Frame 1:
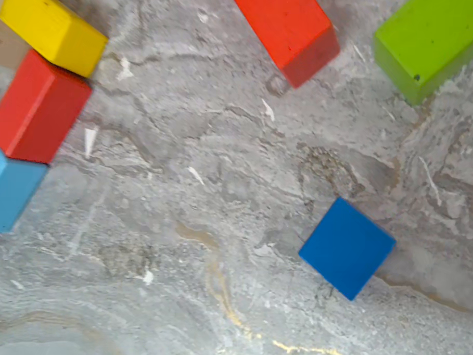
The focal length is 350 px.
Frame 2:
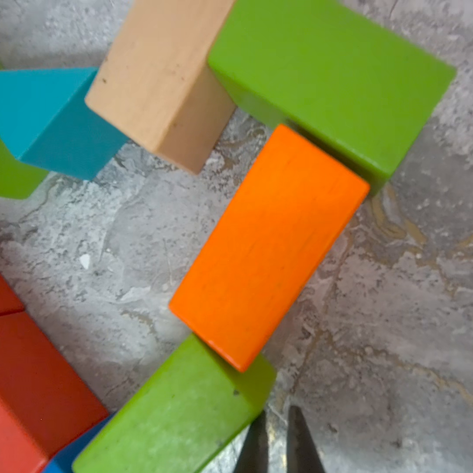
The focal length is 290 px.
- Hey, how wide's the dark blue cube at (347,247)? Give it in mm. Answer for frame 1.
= 30
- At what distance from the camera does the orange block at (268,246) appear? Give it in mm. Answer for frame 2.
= 82
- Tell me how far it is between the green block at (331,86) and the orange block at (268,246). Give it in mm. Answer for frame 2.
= 43
